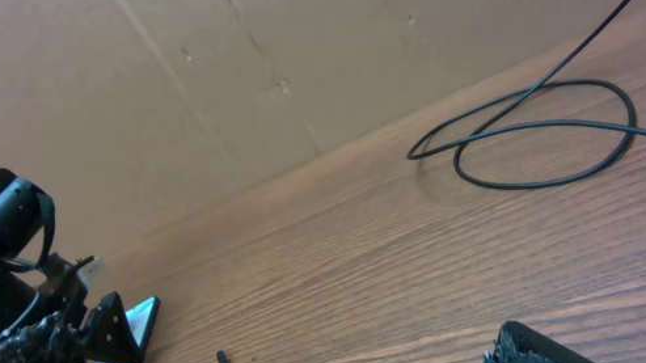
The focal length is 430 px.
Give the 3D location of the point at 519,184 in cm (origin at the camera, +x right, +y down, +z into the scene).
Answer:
(16.6, 0.2, 37.3)

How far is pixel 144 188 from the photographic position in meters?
0.720

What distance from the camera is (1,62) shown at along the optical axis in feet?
2.078

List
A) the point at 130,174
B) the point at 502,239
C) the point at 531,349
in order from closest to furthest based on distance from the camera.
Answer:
the point at 531,349
the point at 502,239
the point at 130,174

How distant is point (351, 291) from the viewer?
0.375 metres

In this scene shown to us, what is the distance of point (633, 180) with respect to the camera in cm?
32.0

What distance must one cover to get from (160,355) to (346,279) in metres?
0.225

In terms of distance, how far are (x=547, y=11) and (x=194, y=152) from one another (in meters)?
0.524

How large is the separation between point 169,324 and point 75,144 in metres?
0.396

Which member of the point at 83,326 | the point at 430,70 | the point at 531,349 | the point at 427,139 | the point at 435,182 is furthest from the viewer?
the point at 430,70

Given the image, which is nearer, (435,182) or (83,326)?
(83,326)

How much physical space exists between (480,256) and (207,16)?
464 millimetres

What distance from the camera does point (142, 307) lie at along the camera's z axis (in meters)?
0.524

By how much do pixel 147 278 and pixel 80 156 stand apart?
25.9cm

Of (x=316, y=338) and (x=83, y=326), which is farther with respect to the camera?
(x=83, y=326)

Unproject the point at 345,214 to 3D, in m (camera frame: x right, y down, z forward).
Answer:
(0.024, 0.037, 0.483)

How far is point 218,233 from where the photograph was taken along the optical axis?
0.617m

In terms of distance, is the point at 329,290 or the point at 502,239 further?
the point at 329,290

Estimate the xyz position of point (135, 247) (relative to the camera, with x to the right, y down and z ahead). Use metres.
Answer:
(-0.348, 0.122, 0.760)

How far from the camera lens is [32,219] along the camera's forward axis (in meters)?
0.375

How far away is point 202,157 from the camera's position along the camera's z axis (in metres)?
0.679

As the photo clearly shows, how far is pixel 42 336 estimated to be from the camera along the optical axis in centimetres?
7.8

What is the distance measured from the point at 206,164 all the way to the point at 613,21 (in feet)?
1.891
